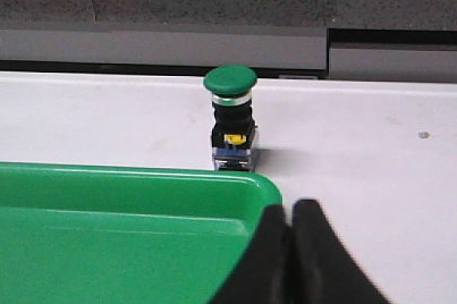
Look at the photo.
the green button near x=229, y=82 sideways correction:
Left by 44 millimetres
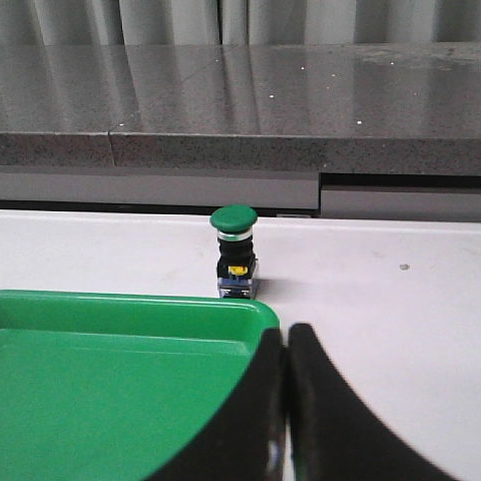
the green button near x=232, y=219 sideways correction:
Left by 44 millimetres
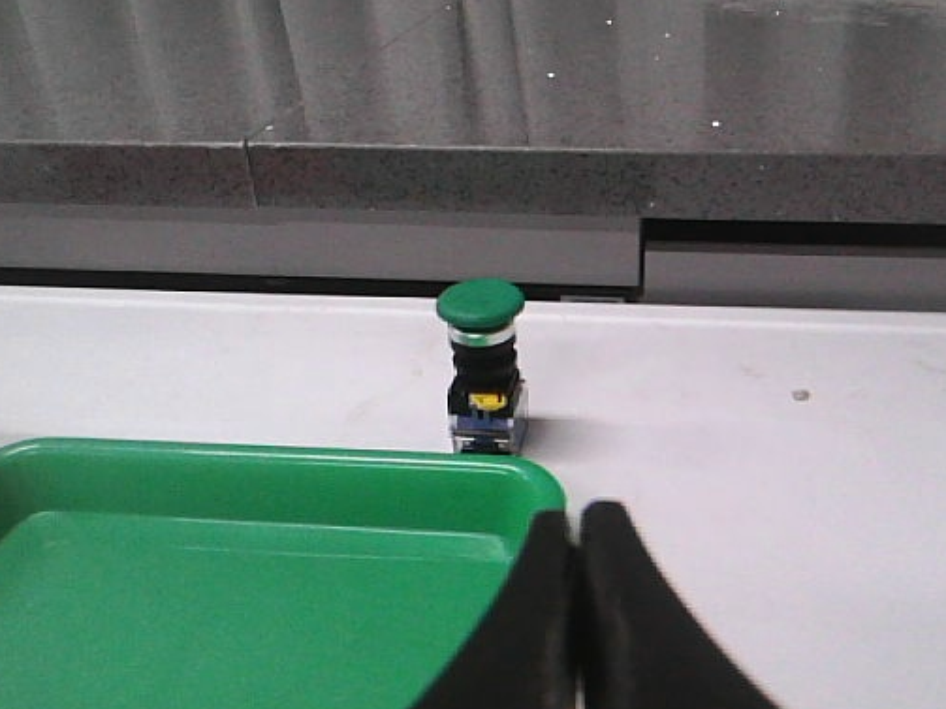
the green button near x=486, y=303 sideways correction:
Left by 41 millimetres
